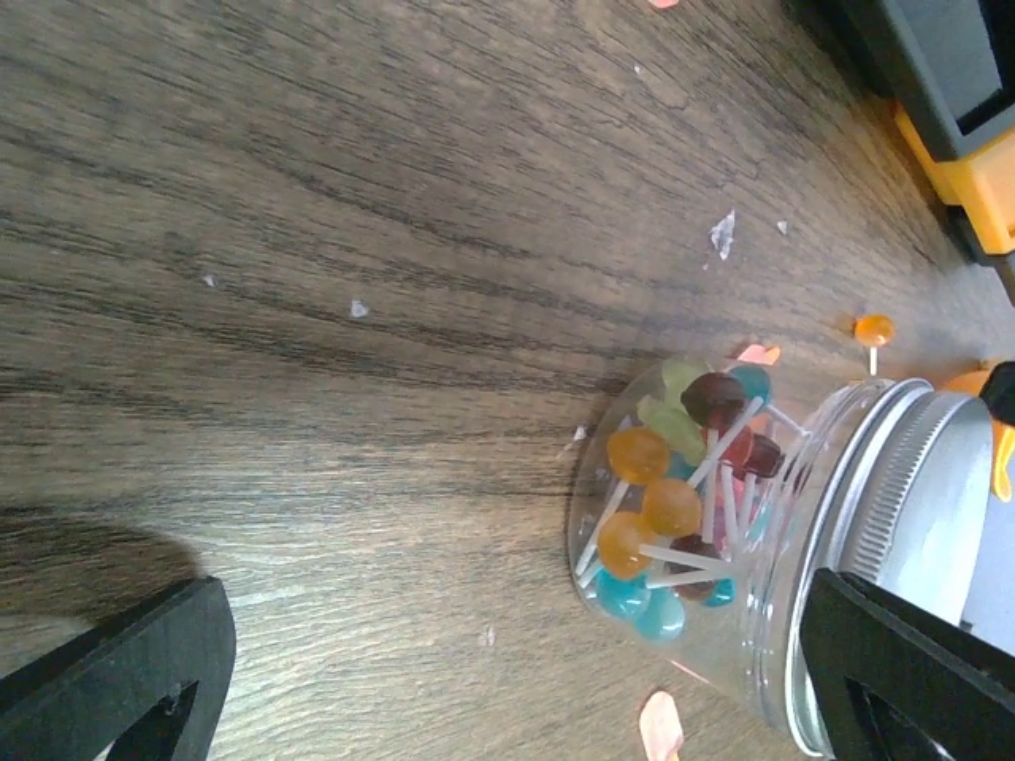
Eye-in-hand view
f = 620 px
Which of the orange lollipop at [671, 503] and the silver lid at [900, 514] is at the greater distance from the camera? the orange lollipop
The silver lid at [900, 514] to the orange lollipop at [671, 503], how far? approx. 1.7 inches
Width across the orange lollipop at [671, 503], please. approx. 0.5 inches
